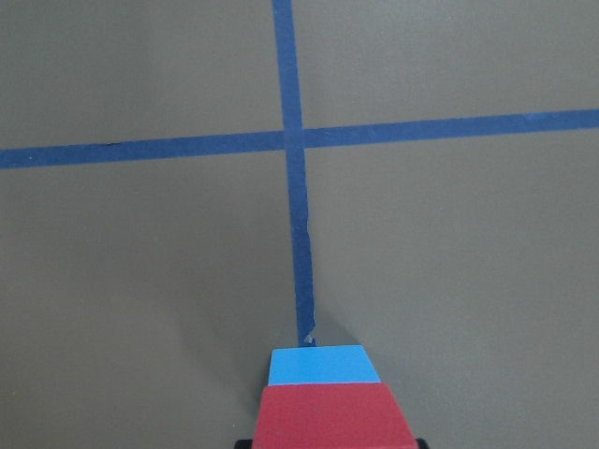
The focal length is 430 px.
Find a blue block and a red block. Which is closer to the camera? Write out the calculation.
Blue block: at (323, 366), depth: about 19.9 cm
Red block: at (332, 415), depth: about 14.9 cm
Depths: 14.9 < 19.9
Answer: red block
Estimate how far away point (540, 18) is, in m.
0.225
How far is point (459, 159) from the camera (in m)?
0.228
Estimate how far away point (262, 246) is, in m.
0.229
